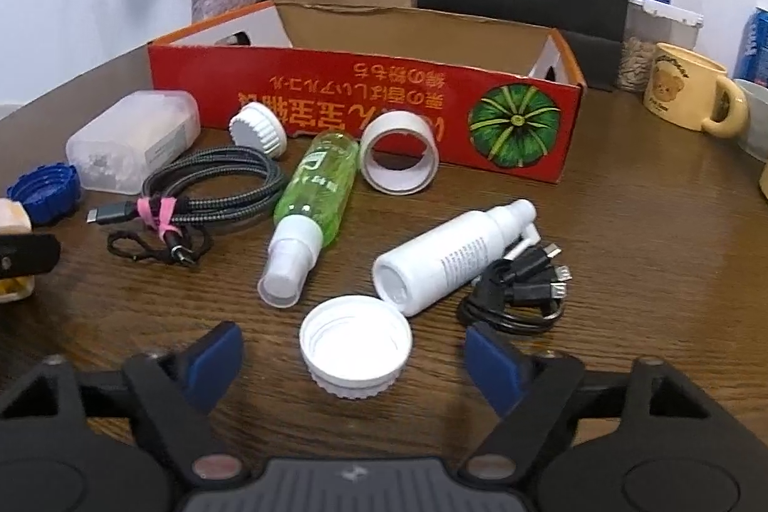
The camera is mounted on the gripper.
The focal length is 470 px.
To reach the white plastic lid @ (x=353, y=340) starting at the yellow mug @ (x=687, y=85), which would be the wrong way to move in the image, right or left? right
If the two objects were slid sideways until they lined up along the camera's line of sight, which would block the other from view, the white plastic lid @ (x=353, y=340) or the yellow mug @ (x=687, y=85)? the white plastic lid
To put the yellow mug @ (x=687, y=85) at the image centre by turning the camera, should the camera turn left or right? right
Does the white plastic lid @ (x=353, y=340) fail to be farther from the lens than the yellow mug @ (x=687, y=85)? yes
